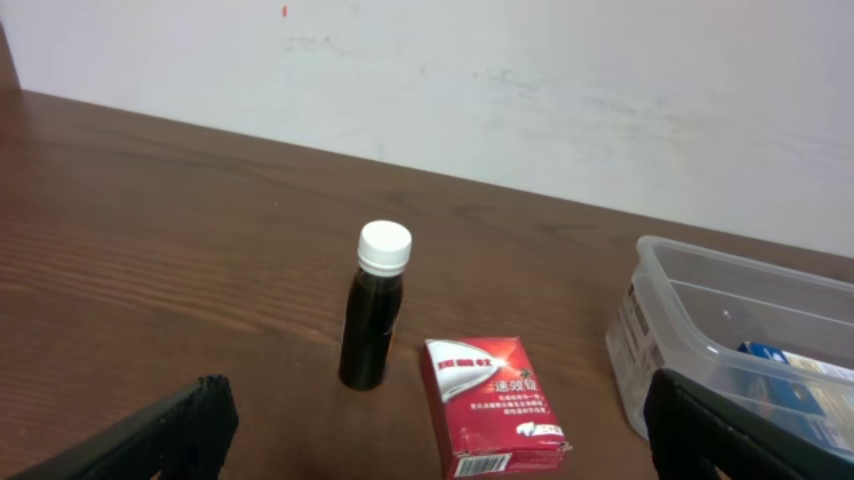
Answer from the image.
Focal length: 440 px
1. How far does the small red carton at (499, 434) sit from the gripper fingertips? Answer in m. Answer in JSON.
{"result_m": 0.171}
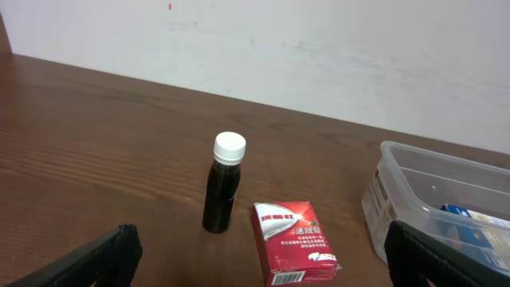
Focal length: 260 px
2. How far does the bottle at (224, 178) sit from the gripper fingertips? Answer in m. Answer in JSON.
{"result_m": 0.158}
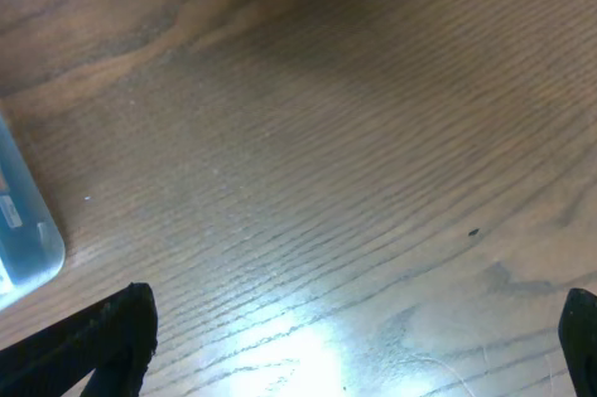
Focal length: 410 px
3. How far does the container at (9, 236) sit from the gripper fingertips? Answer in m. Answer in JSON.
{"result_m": 0.185}
